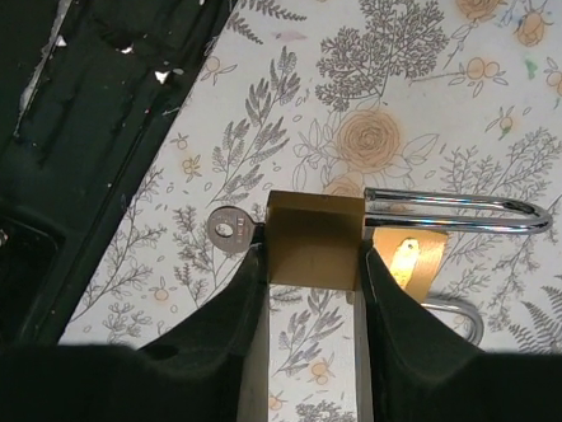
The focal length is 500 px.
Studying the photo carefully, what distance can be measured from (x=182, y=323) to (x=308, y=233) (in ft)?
0.177

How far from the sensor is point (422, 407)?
5.6 centimetres

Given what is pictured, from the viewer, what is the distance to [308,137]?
30.4 cm

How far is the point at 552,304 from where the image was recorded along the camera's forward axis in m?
0.363

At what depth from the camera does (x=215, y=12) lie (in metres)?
0.275

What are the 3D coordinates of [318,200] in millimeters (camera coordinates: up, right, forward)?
(3, 10, 134)

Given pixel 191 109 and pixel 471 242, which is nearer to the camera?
pixel 191 109

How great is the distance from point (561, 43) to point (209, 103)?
0.214 meters

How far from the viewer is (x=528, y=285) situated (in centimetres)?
35.5

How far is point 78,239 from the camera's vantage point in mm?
333

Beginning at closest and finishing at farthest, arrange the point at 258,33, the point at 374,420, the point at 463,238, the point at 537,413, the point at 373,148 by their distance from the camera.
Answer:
the point at 537,413, the point at 374,420, the point at 258,33, the point at 373,148, the point at 463,238

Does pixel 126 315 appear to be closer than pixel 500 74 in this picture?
No

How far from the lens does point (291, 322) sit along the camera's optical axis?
1.189ft

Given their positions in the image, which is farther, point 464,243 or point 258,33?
point 464,243

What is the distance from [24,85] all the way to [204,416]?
0.280 metres

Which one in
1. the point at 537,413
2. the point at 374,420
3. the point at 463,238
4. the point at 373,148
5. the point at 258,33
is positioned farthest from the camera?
the point at 463,238

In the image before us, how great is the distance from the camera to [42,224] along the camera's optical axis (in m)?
0.328

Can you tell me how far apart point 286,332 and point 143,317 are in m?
0.101

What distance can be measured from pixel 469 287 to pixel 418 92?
15.1 cm

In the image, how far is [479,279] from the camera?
351 millimetres

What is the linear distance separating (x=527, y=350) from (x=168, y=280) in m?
0.325

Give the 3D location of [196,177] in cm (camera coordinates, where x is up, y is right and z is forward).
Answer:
(2.1, -5.2, 31.4)

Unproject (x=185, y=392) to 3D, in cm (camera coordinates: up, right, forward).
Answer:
(-1.9, -1.0, 5.4)
